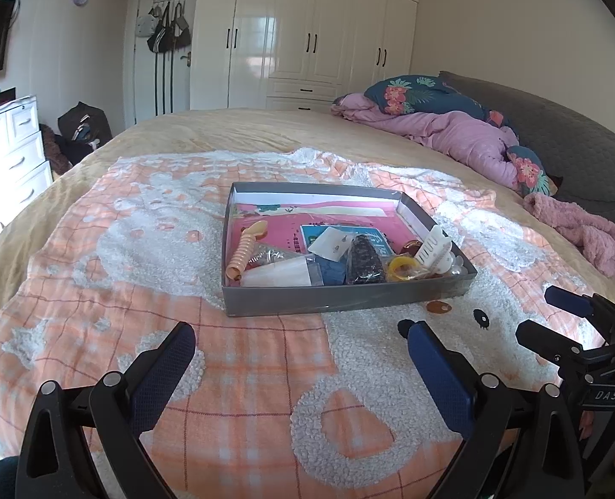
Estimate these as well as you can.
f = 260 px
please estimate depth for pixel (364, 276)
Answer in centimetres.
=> 25.8
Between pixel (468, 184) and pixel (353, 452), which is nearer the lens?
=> pixel (353, 452)
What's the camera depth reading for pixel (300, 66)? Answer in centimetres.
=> 220.6
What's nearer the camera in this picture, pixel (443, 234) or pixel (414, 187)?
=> pixel (443, 234)
